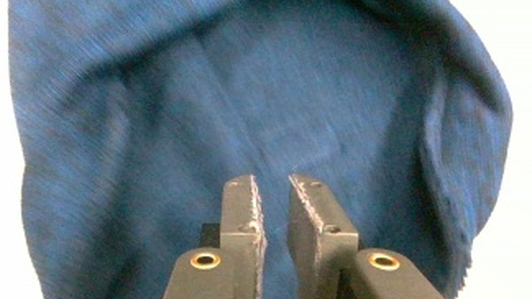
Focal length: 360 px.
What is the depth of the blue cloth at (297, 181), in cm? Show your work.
True span ≈ 19.9 cm
Edge pixels: (23, 181), (499, 181)
Apparent span = 499 - 23 = 476 px
Depth = focal length * true span / apparent span = 360 * 19.9 / 476 = 15.1 cm
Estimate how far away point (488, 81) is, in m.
0.16
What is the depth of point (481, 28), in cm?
18.9
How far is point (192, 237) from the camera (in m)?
0.15
